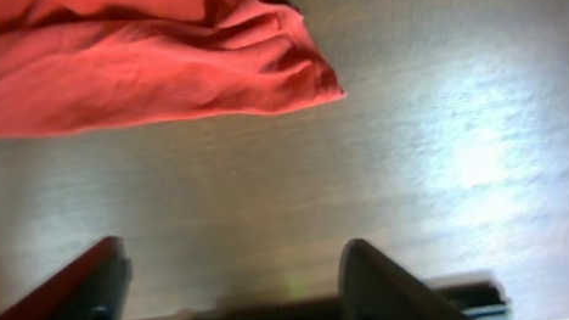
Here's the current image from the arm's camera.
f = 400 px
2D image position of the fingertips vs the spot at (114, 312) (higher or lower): higher
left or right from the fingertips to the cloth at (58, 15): left
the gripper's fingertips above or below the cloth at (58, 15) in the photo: below
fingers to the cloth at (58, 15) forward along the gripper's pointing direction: 223 millimetres
